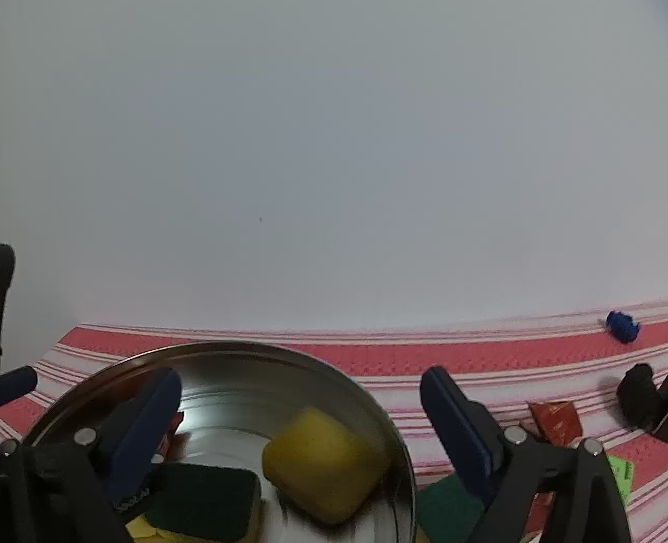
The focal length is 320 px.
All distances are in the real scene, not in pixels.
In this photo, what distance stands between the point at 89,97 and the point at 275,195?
281 mm

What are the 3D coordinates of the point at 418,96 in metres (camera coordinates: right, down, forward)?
(0.082, -0.163, 0.254)

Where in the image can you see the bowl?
[389,425]

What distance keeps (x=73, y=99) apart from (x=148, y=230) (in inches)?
8.75

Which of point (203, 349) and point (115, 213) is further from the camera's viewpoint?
point (115, 213)

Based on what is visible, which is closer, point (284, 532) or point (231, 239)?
point (284, 532)

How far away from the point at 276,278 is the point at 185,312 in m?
0.15

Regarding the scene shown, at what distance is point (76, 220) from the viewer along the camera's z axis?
341mm

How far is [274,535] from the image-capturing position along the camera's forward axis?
0.14 m

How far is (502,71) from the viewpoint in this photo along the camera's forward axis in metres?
0.23

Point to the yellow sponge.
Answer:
(326, 463)

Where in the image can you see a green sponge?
[450, 507]

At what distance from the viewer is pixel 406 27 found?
0.22m

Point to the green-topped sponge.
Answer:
(204, 503)

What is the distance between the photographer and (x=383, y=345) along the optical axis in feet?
1.11

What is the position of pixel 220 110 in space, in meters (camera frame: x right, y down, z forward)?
(-0.109, -0.162, 0.270)

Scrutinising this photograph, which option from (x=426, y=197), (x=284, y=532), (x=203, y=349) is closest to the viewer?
(x=284, y=532)

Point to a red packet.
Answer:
(554, 419)

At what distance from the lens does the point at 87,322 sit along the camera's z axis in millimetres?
426

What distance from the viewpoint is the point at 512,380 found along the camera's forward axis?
0.849 ft

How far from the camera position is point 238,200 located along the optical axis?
316 millimetres

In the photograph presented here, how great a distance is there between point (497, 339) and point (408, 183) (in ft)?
0.66

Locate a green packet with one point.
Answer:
(622, 476)
